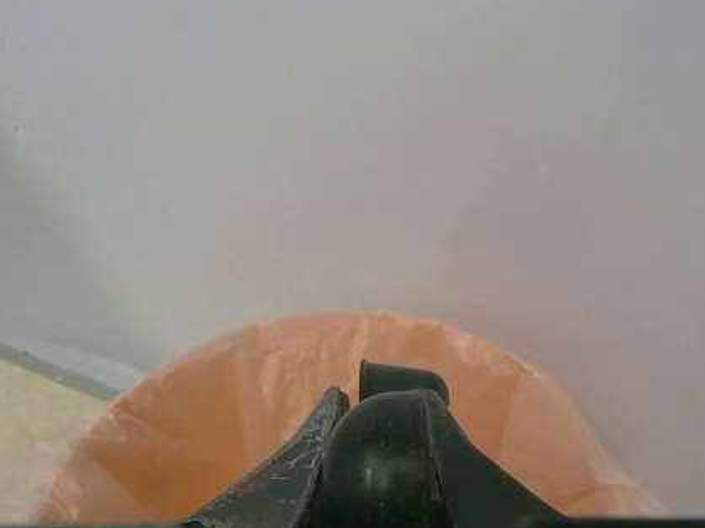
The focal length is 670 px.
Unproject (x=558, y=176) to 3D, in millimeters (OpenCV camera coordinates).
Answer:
(104, -44, 331)

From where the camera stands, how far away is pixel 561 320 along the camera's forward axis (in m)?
0.378

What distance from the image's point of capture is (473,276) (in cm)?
39.2

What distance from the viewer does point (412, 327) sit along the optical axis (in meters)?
0.336

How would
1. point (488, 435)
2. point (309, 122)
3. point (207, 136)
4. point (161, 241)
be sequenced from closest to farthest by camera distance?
point (488, 435) → point (309, 122) → point (207, 136) → point (161, 241)

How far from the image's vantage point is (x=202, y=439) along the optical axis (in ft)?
1.069

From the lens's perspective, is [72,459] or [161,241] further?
[161,241]

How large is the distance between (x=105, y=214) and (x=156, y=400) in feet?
0.851

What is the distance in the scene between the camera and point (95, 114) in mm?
470

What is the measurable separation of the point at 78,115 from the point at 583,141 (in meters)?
0.344

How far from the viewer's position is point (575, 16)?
28.6 centimetres

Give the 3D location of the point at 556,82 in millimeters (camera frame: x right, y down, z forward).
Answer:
(94, -84, 306)

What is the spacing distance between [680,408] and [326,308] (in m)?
0.239

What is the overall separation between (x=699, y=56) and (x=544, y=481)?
0.625 feet

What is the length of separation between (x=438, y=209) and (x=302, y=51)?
0.365 feet

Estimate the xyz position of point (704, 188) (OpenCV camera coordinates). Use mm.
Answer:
(162, -35, 297)

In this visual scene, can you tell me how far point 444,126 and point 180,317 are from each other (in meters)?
0.312

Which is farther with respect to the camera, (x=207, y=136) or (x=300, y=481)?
(x=207, y=136)

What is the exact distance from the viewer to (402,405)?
0.116 metres

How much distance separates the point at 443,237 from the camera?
1.271 ft

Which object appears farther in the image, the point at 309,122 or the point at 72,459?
the point at 309,122

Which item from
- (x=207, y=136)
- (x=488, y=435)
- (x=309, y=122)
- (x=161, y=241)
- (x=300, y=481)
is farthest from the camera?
(x=161, y=241)

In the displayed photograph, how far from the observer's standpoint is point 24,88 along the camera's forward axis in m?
0.490
